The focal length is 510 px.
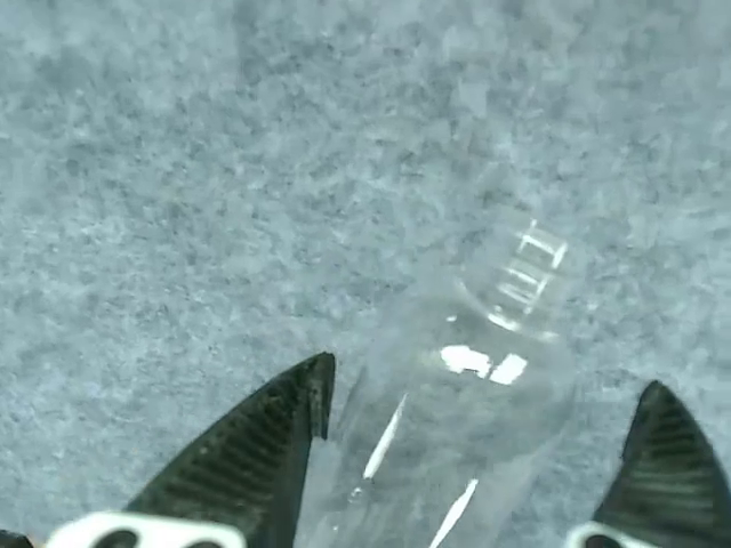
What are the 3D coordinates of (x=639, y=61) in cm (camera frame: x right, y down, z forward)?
(5.1, -4.2, 10.2)

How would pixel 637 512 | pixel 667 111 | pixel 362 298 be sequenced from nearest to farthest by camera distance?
pixel 637 512, pixel 667 111, pixel 362 298

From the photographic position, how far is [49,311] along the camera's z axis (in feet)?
0.462

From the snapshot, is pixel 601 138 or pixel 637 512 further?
pixel 601 138

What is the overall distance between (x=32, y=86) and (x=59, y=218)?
0.106 feet

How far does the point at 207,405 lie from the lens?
0.141 meters

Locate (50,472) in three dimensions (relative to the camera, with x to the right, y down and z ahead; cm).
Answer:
(-9.9, 6.0, 15.6)

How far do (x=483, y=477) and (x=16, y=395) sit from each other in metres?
0.135

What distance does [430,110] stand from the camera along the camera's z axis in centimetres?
11.1

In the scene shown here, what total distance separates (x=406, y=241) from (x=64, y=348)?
10.0 centimetres

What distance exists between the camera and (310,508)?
141mm

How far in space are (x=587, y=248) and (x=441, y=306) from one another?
35mm

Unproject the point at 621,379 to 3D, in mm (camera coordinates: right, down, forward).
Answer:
(57, 25, 121)

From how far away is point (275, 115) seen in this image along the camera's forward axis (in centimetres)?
11.7

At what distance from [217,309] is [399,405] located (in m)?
0.052

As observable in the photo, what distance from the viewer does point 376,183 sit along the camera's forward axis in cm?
11.7

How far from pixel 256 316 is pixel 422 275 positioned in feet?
0.144

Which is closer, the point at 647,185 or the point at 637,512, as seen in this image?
the point at 637,512

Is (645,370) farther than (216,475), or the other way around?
(645,370)

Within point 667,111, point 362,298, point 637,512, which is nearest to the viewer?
point 637,512

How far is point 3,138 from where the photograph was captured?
129mm

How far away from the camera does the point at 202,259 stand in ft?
0.424

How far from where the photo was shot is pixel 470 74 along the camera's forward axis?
10.8cm
